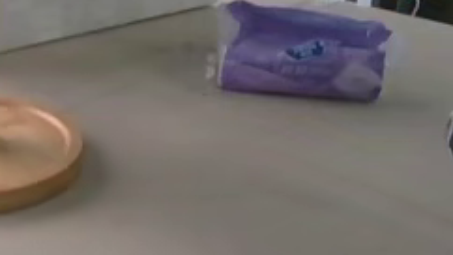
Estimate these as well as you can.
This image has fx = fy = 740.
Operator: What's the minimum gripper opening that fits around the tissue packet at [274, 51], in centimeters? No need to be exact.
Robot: 6 centimeters
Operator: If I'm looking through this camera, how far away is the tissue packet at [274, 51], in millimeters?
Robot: 511 millimeters
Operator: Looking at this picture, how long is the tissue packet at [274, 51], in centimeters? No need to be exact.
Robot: 11 centimeters
